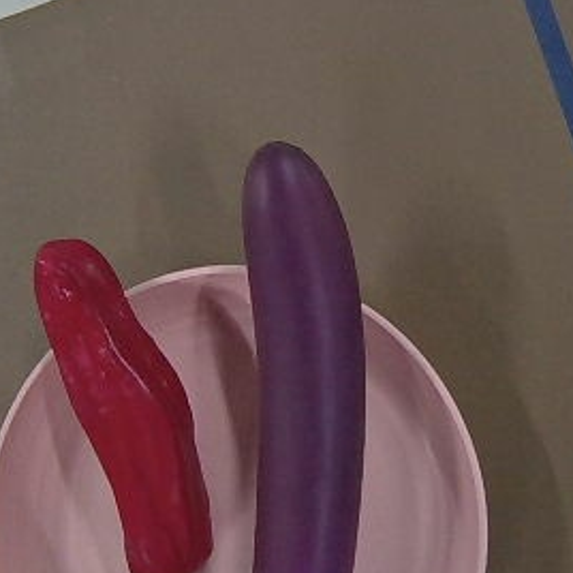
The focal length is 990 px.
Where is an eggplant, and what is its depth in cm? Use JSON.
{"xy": [300, 259], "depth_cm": 34.8}
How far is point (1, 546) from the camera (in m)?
0.40
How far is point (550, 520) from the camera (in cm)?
39.0
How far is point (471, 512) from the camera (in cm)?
37.1
